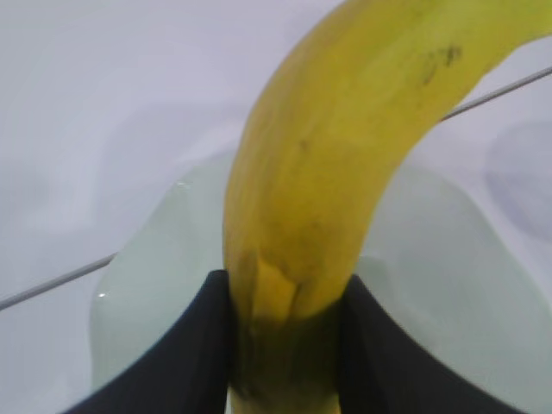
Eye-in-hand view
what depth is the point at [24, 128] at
Depth: 11.5 inches.

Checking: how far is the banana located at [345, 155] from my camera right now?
About 3.3 inches.

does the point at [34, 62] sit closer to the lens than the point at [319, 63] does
nope

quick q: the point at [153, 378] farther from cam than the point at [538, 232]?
nope

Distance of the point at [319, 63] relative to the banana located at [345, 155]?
Best guess: 0.8 inches.

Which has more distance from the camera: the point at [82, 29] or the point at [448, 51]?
Looks like the point at [82, 29].

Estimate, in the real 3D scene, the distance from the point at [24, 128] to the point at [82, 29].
My estimate is 3.4 inches.

